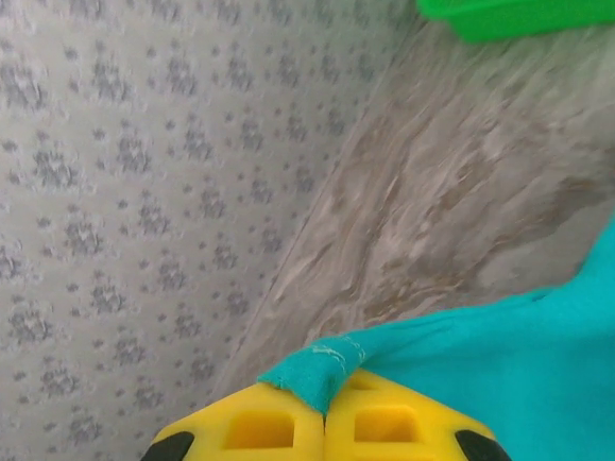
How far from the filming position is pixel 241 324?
693 mm

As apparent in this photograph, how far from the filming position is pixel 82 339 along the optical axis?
1.733ft

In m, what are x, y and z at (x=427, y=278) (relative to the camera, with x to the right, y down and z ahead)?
(0.154, 0.062, 0.531)

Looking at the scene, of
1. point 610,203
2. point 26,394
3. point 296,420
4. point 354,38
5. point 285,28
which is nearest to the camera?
point 296,420

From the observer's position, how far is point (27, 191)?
1.482 feet

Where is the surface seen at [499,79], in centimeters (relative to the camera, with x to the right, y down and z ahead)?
(27.8, -21.9, 59.2)

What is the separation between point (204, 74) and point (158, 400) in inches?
18.64

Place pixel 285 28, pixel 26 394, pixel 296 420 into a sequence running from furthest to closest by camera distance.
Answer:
pixel 285 28, pixel 26 394, pixel 296 420

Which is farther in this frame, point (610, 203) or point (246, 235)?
point (246, 235)

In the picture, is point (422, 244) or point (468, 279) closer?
point (468, 279)

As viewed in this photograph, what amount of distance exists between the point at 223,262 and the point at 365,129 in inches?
12.99

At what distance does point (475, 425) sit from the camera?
64 millimetres

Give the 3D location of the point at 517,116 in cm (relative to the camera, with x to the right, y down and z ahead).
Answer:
(28.2, -15.3, 55.0)

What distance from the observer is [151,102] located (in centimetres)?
51.3

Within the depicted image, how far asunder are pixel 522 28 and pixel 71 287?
27.14 inches

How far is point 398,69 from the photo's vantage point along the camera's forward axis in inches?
28.82

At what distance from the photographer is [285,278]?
0.68m

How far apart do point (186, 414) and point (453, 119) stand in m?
0.61

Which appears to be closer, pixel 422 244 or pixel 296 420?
pixel 296 420

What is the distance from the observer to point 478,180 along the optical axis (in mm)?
547

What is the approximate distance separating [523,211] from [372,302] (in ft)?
0.73

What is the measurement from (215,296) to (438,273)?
33.3cm

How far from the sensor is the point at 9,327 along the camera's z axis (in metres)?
0.47
